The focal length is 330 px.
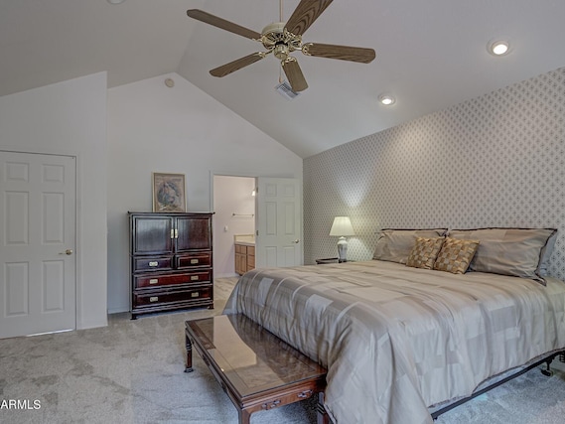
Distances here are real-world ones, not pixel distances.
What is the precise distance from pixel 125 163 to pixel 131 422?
3.54 m

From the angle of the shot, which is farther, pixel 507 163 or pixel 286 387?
pixel 507 163

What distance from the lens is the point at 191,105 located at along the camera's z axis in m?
5.12

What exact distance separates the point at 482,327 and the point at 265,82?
11.8ft

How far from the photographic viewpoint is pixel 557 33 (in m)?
2.36

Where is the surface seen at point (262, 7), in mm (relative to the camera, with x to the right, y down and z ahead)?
(-186, -1921, 3125)

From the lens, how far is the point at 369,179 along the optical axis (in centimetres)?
457

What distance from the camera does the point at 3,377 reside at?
8.37ft

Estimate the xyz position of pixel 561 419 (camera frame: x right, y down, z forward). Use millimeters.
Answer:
(1647, 1224, 1946)

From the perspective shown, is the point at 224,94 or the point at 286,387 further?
the point at 224,94

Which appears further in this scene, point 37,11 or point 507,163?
point 507,163

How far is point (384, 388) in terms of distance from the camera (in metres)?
1.53

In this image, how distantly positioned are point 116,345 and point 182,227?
1.67 metres

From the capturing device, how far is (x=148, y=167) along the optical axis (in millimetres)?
4798

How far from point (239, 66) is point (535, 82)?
2.46 metres

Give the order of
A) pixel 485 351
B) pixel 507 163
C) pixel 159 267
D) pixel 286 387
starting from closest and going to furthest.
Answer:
pixel 286 387, pixel 485 351, pixel 507 163, pixel 159 267

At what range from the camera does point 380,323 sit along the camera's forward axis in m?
1.61

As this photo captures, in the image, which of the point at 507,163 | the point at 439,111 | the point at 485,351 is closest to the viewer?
the point at 485,351

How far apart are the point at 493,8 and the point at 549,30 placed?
44 cm

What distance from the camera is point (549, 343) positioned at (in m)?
2.24

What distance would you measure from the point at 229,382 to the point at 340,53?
6.92 feet

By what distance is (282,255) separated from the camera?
564 centimetres

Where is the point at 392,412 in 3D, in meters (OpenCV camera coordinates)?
(0.50, 0.91, 1.50)
